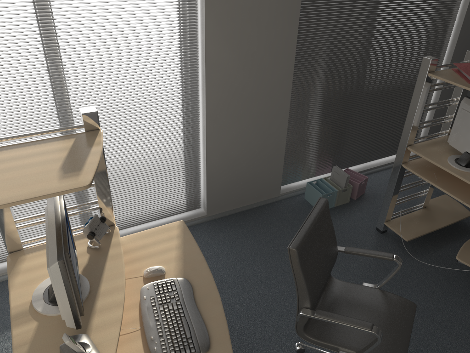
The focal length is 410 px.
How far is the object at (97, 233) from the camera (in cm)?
211.2
